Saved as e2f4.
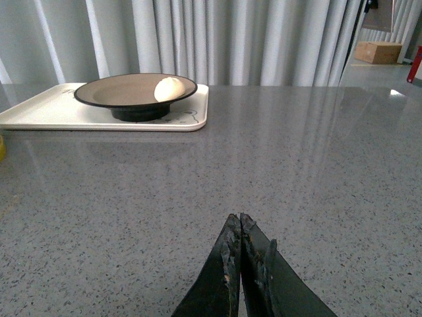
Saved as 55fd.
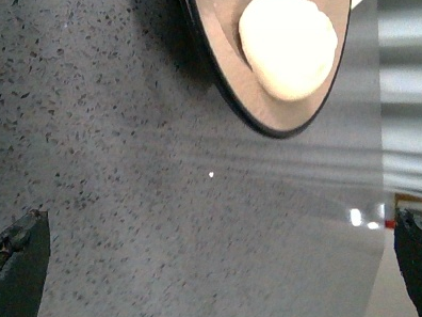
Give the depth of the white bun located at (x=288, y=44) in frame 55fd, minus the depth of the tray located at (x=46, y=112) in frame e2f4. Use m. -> -0.324 m
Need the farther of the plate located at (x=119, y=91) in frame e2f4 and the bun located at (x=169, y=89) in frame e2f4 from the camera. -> the plate
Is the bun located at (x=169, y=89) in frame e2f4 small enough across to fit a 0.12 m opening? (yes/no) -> yes
